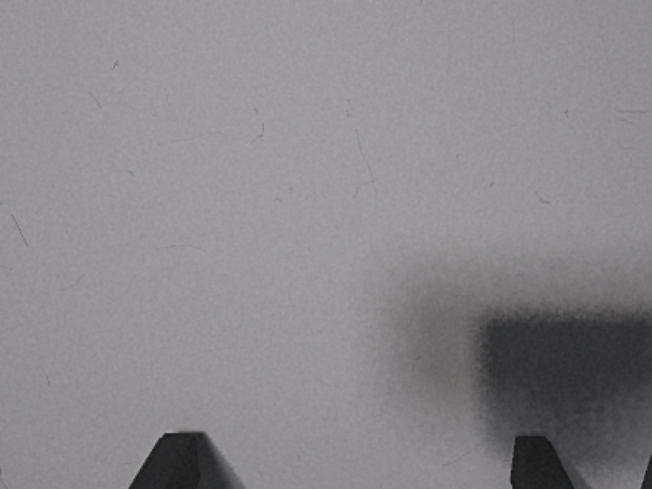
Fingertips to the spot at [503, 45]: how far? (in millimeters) Close to 106 mm.
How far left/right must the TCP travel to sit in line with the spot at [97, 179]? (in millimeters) I'd say 58 mm to the left.
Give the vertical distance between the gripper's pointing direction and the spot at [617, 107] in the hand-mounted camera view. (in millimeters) Moving 88 mm up aligns it.
